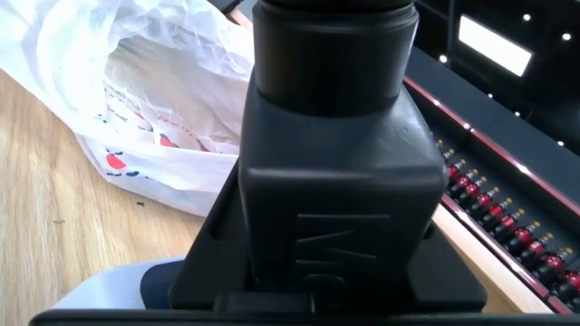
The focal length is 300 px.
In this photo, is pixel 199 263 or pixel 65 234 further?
pixel 65 234

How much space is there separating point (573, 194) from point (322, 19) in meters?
2.075

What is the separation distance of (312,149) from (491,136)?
6.891 feet

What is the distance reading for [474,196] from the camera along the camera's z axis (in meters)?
1.661

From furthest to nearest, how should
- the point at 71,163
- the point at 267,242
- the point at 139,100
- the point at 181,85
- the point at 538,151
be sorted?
the point at 538,151 > the point at 181,85 > the point at 139,100 > the point at 71,163 > the point at 267,242

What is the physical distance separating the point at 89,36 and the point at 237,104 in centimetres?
21.3

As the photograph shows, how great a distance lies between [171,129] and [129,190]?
14.3 centimetres

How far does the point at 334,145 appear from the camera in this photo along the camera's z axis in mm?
57

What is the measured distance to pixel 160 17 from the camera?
0.378 metres

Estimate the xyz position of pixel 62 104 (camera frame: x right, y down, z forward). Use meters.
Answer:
(-0.159, -0.042, 0.211)

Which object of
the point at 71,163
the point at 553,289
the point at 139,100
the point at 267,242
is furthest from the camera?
the point at 553,289

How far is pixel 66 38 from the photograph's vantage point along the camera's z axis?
0.860ft

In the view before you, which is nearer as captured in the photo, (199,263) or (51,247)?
(199,263)

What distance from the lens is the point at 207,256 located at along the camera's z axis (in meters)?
0.076

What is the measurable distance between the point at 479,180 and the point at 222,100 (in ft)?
5.612

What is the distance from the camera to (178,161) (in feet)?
0.719

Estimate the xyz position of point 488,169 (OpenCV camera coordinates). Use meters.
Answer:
(1.156, 0.034, 1.690)

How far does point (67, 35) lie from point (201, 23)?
0.188 m

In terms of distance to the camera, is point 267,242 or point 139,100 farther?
point 139,100

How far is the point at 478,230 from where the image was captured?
160.4 centimetres

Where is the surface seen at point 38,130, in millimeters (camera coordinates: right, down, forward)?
(-173, -23, 208)

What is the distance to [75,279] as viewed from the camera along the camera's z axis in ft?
0.505

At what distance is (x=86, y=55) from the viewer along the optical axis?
0.934ft
